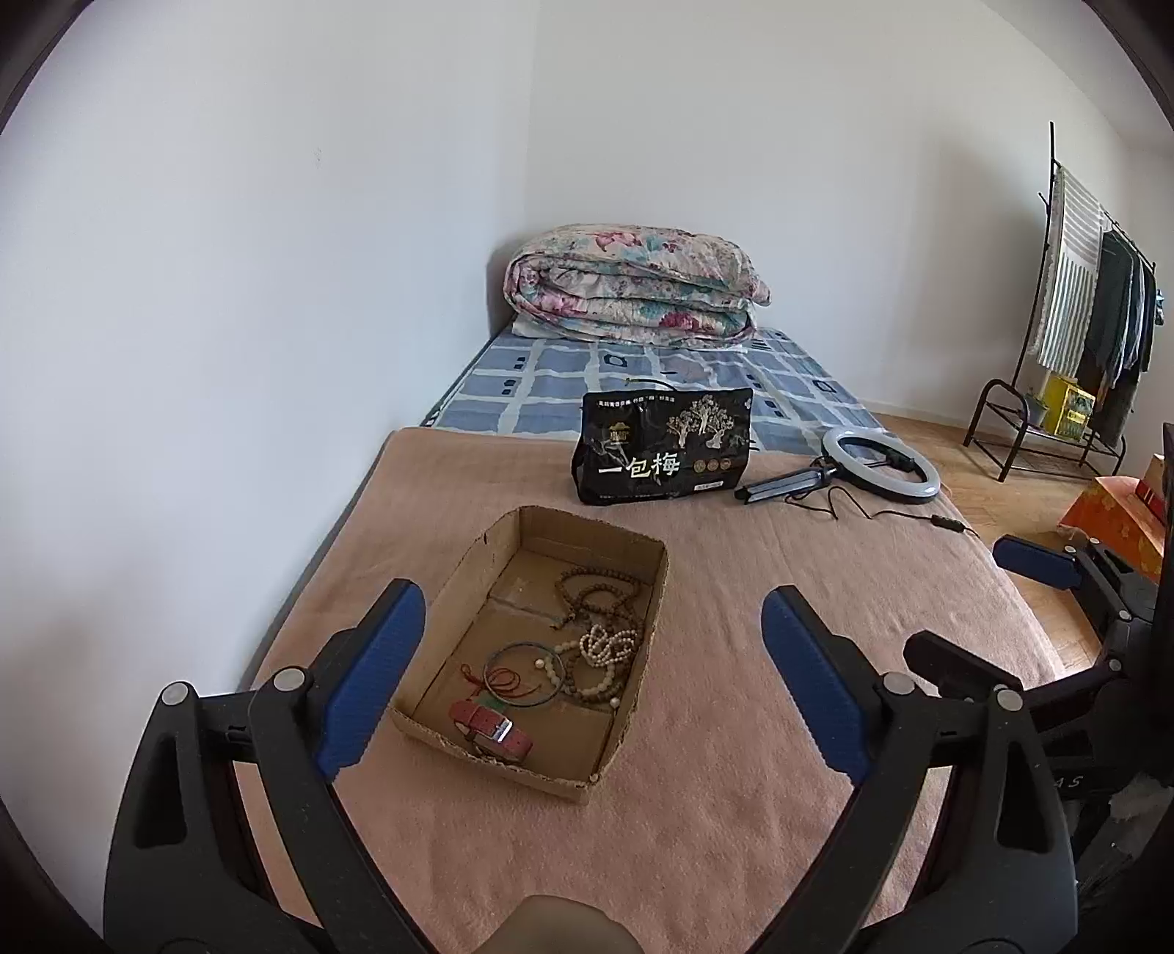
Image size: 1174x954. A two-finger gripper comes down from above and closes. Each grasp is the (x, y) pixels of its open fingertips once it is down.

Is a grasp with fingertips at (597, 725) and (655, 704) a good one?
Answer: Yes

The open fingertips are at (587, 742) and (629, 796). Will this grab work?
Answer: Yes

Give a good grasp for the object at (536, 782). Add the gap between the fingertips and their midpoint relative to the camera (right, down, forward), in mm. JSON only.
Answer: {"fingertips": [[572, 773], [593, 812]], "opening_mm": 34, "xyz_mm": [-4, 224, 247]}

